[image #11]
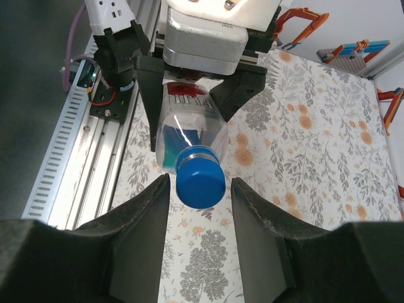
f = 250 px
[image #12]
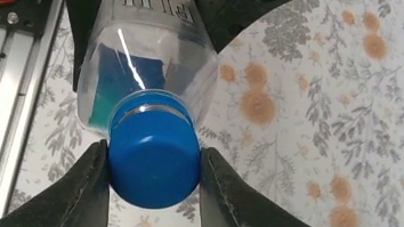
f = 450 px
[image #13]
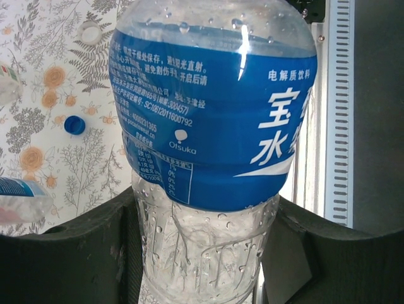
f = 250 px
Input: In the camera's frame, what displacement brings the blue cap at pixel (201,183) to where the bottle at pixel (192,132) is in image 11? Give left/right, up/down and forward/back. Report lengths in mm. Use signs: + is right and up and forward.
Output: [-6, 32, 39]
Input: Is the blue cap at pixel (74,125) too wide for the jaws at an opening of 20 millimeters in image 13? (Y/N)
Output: Y
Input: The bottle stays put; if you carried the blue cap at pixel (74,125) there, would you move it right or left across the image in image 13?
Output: right
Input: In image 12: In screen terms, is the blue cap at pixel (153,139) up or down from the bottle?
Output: down
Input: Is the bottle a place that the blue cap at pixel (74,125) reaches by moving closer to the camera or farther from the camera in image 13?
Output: closer
